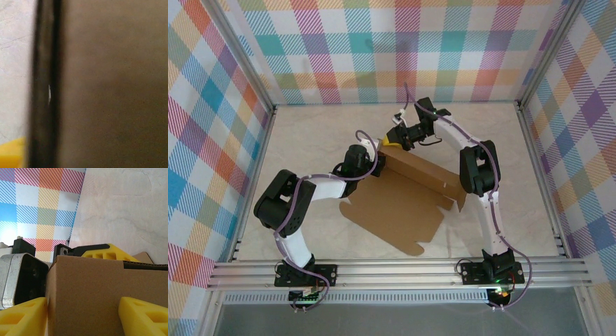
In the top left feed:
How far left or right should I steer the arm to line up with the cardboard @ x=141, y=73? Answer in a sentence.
The off-center distance of the cardboard @ x=141, y=73 from the gripper centerline is 2.0 centimetres to the right.
